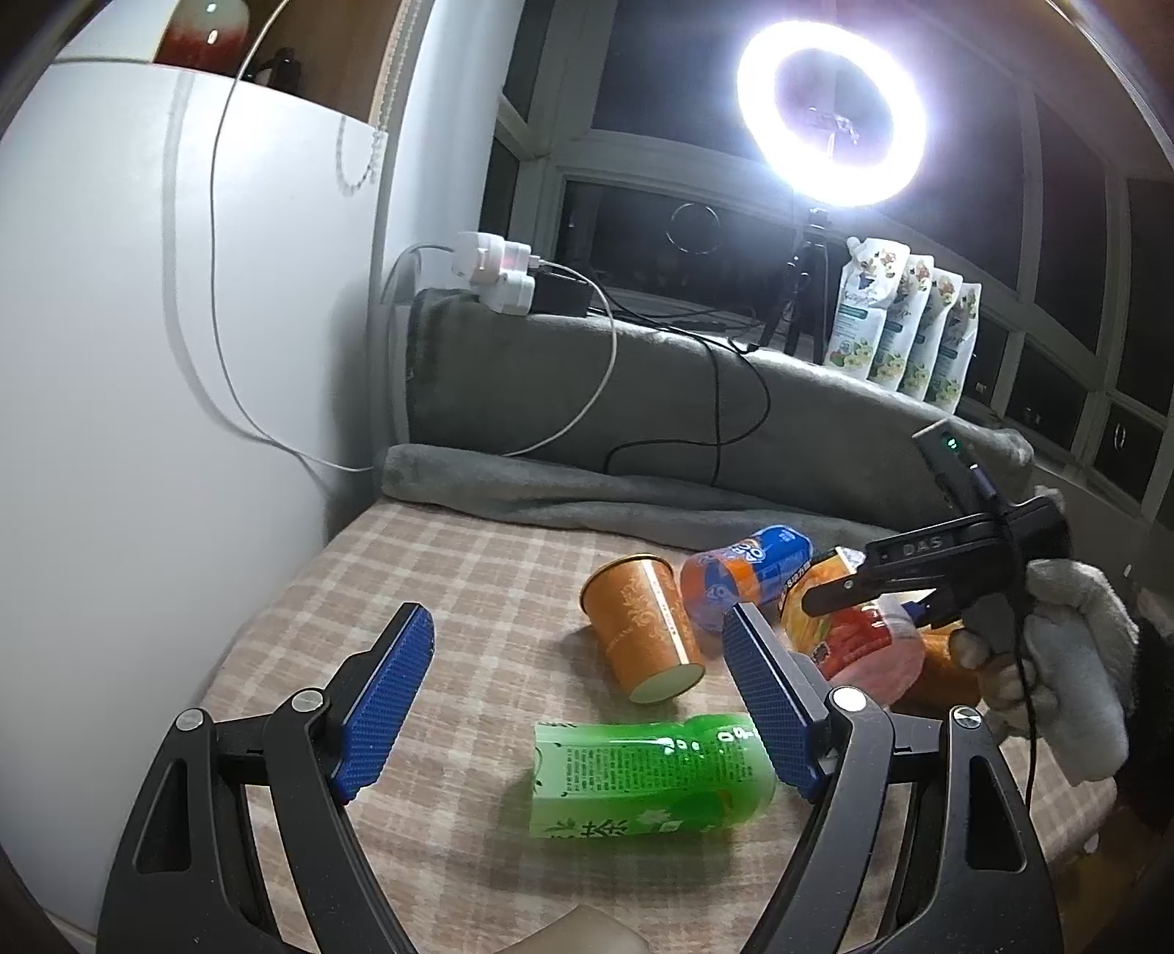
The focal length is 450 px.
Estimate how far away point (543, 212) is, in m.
1.002
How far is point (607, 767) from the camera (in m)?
0.173
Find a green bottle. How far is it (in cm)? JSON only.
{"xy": [703, 773], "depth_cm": 17.0}
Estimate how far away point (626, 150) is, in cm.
90.9
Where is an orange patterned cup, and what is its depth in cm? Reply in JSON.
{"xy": [633, 607], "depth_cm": 27.7}
